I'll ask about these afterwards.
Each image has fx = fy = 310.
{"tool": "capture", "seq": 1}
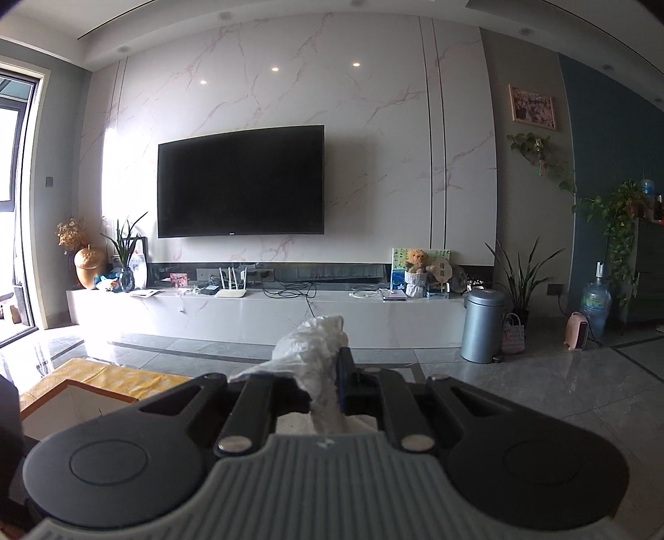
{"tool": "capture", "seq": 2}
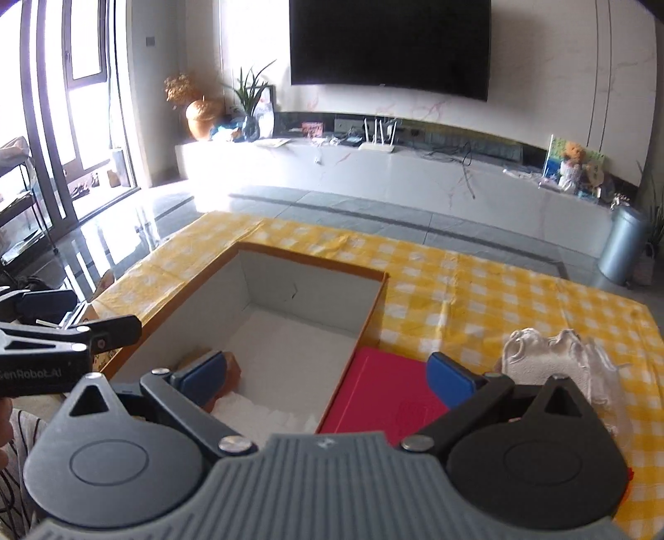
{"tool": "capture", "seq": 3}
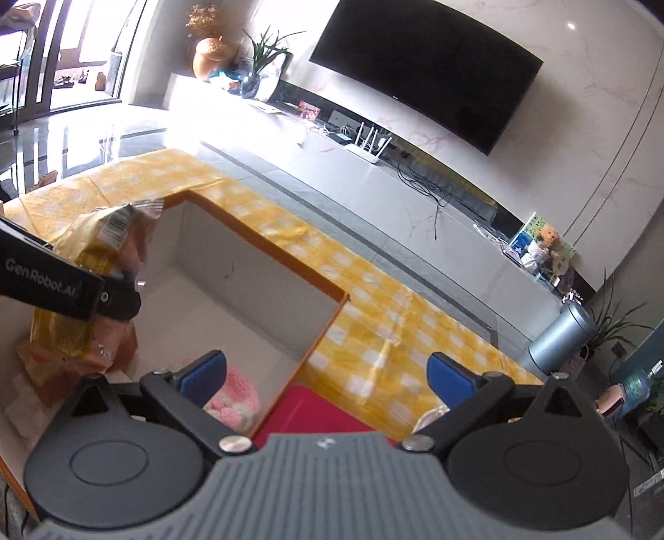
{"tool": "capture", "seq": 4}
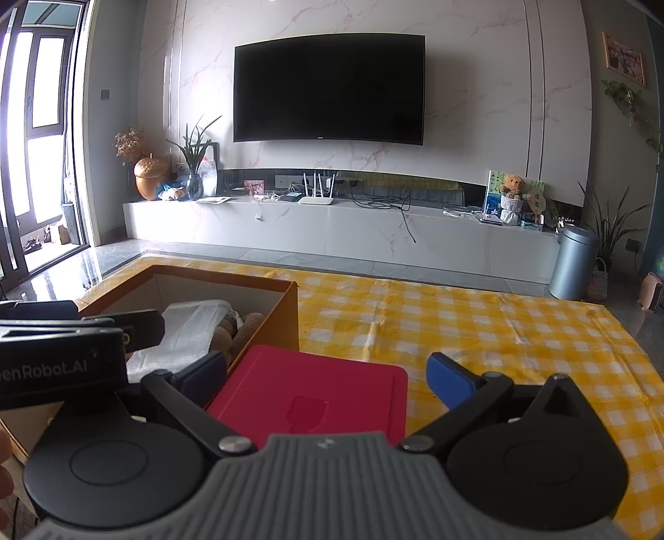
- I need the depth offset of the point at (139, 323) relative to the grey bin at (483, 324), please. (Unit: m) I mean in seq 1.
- Around 0.34 meters
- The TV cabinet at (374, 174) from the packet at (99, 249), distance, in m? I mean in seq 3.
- Around 1.55 meters
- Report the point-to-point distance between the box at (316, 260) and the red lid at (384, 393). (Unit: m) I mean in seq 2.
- Around 0.19 meters
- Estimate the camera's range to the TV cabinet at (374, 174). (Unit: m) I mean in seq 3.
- Around 1.54 meters
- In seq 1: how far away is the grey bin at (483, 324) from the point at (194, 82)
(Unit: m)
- Around 2.50 meters
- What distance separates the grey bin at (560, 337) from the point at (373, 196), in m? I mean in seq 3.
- Around 1.28 meters
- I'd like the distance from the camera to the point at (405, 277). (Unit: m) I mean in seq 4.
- Around 1.56 meters
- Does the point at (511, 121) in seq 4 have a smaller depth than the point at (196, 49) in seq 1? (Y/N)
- Y
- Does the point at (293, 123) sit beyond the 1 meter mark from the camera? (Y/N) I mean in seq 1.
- Y
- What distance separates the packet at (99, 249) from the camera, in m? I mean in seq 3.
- Around 0.13 meters
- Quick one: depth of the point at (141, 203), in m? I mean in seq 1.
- Around 1.97 meters
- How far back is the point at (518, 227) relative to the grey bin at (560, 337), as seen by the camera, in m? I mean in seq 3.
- Around 0.30 meters
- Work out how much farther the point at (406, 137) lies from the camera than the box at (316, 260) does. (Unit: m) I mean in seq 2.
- Around 1.32 meters
